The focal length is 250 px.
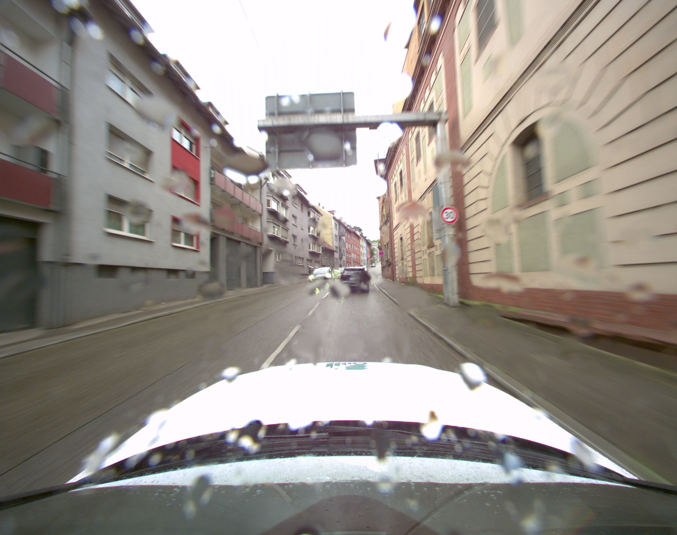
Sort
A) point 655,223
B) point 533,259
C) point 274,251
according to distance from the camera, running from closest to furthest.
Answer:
point 655,223
point 533,259
point 274,251

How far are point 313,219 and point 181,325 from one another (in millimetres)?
36706

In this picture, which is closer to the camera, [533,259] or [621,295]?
[621,295]

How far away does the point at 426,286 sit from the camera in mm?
13428

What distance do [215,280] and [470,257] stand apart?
609 inches

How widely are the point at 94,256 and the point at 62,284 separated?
4.54 ft

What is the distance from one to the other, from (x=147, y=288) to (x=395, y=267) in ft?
56.9

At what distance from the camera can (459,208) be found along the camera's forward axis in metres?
8.81

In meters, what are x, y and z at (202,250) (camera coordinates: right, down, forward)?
(-8.56, -0.92, 15.45)

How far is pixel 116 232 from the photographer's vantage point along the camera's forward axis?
999 cm

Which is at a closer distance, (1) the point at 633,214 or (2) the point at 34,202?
(1) the point at 633,214

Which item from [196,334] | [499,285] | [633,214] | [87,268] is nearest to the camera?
[633,214]

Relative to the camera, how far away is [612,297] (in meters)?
3.84

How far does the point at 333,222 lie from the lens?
58.1 metres

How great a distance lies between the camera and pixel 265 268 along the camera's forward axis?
27787 millimetres

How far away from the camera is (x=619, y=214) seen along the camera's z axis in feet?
12.2

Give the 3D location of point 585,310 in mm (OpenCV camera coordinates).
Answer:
(4109, 746, 4290)

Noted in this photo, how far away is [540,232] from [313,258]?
3927cm

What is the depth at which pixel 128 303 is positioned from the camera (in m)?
10.2

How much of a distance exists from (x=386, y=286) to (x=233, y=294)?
1069 cm

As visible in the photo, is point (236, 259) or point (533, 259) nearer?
point (533, 259)

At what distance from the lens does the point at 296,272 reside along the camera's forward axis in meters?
35.3

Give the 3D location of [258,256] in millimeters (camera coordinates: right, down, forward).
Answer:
(-8053, -866, 24208)
